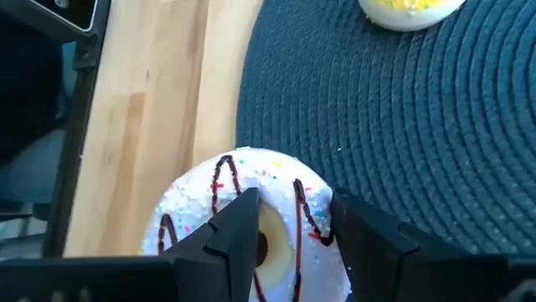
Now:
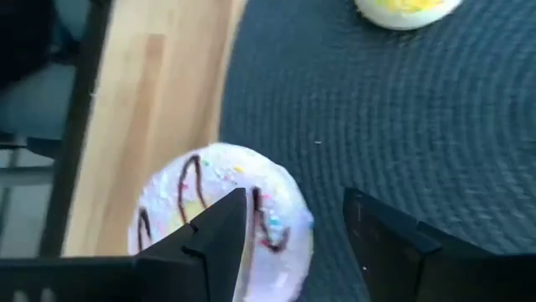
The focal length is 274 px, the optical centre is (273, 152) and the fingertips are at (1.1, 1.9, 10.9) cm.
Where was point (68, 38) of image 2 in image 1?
[68, 103]
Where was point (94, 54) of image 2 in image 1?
[81, 119]
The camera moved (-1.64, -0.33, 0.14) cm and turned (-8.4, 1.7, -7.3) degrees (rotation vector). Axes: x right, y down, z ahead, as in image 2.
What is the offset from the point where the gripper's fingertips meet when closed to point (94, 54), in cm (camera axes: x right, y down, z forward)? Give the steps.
Same point in image 1: (81, 119)
Lens distortion: small
With the camera's turn undone = (81, 119) rotated by (8.4, -1.7, 7.3) degrees = (70, 50)
Disparity in x = 70 - 94 = -24 px
Pixels from centre = 70 - 273 = -203 px
Depth = (focal length * move right - pixels from centre * move ahead) / disparity = (274 * (-1.64) - (-203) * 0.14) / (-24) = (-449.36 - (-28.42)) / (-24) = -420.94 / (-24) = 17.5 cm
Right of the camera ≈ -11.6 cm
Down from the camera ≈ -6.4 cm
Offset = (right, down, depth) - fingertips = (-11.6, -6.4, 17.5) - (1.1, 1.9, 10.9) = (-12.7, -8.3, 6.6) cm
Between the fingers? no
